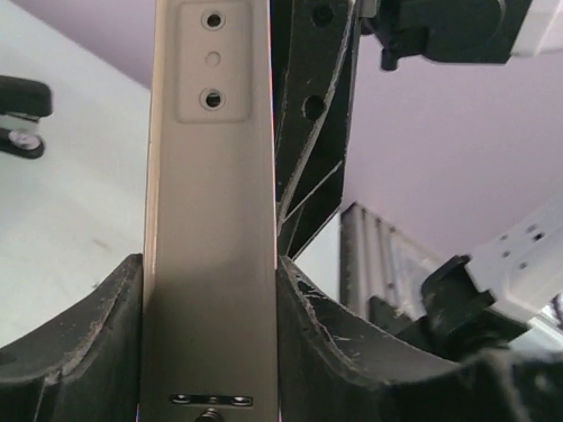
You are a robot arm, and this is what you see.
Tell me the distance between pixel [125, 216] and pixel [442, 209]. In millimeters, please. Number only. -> 525
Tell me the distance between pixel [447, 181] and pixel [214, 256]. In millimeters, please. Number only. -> 702
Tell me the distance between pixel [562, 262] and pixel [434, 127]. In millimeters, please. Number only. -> 340
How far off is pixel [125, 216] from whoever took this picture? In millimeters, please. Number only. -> 467
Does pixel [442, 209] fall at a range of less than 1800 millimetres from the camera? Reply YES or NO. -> YES.
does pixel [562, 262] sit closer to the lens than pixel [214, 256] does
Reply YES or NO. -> NO.
